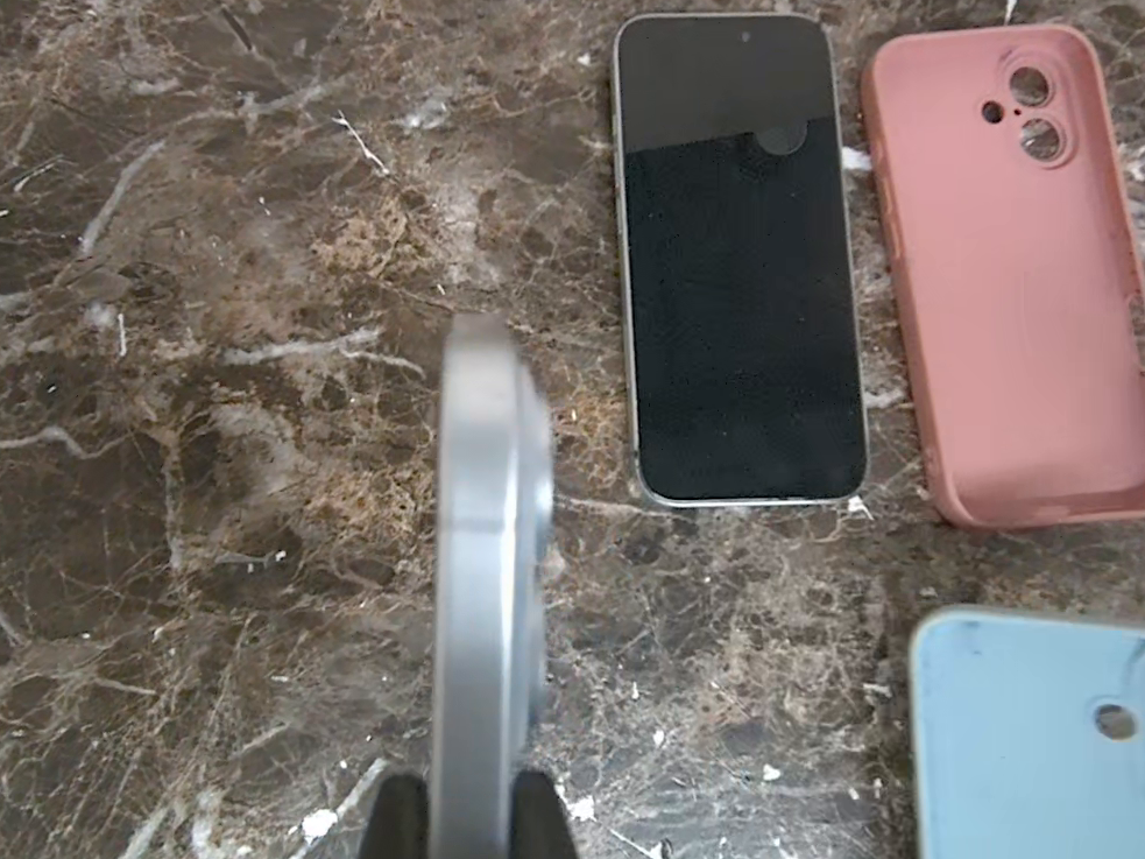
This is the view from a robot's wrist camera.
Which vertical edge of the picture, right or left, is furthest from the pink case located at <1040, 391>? Left
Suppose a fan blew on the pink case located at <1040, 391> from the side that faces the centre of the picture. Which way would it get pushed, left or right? Right
